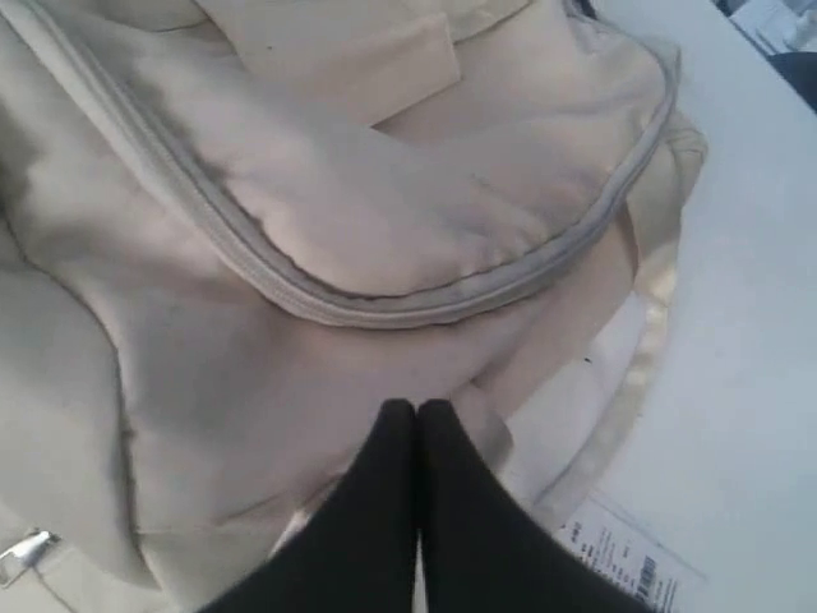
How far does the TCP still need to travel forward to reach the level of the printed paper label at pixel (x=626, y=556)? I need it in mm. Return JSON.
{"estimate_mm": 199}
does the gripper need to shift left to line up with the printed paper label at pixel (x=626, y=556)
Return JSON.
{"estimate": false}
